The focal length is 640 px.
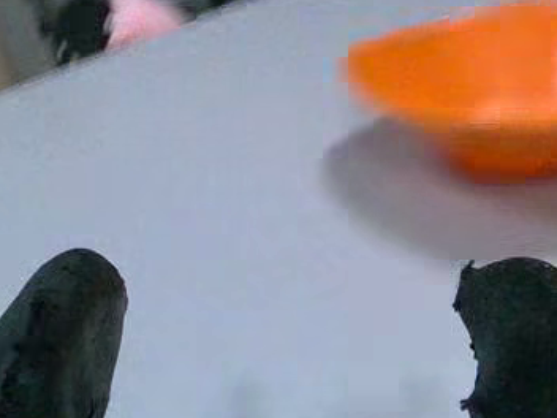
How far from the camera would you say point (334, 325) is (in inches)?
11.55

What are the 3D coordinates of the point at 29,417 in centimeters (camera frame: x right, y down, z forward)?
(-2.5, 2.1, 6.3)

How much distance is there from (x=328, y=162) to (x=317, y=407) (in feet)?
0.68

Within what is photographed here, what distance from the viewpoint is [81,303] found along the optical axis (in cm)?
8.4

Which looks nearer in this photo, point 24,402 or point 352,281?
point 24,402

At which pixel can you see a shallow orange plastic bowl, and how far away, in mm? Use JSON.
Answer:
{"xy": [540, 76], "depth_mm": 424}

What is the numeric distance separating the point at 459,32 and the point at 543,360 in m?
0.40

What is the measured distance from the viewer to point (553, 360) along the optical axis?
76 mm

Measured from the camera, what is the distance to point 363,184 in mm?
398

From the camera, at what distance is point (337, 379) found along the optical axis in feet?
0.87

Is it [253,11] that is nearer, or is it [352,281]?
[352,281]

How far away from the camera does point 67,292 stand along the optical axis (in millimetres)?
84

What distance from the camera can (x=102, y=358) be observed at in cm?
9.0

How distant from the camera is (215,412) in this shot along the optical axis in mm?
259

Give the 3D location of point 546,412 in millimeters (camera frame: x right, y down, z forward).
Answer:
(32, 24, 76)

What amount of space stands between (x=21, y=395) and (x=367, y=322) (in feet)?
0.79

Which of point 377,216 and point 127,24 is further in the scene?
point 127,24
